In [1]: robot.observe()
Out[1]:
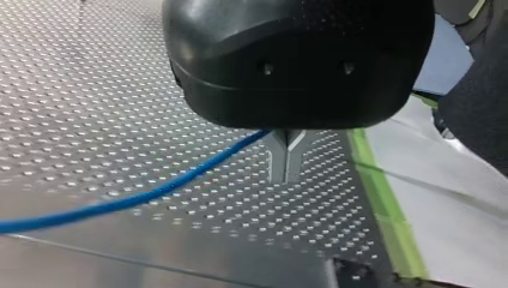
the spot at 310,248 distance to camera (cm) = 40
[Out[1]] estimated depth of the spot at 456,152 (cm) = 81
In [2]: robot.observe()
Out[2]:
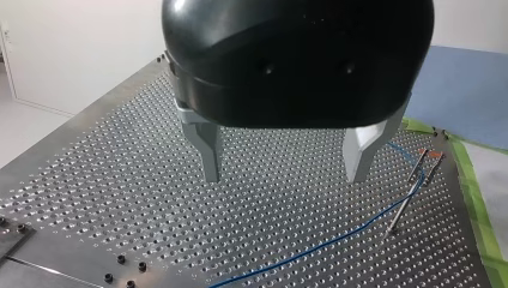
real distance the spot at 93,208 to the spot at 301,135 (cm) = 46
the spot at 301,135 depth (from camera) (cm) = 83
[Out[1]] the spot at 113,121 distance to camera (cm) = 45
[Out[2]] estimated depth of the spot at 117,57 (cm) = 160
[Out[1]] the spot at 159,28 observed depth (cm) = 74
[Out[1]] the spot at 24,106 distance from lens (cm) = 42
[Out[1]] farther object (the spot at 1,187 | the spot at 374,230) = spot at 374,230
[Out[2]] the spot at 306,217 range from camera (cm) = 61
